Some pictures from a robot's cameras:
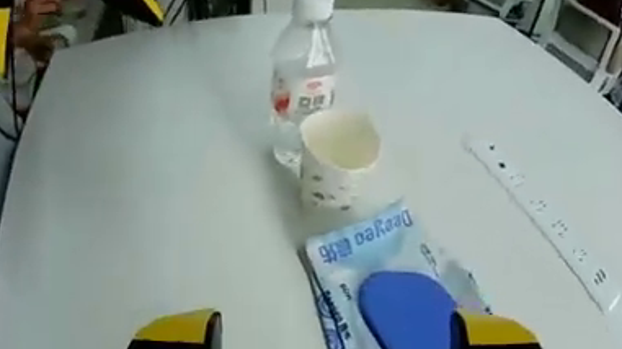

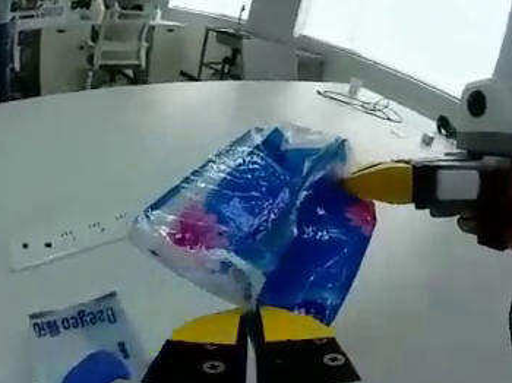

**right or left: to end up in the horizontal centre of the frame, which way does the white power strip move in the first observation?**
left

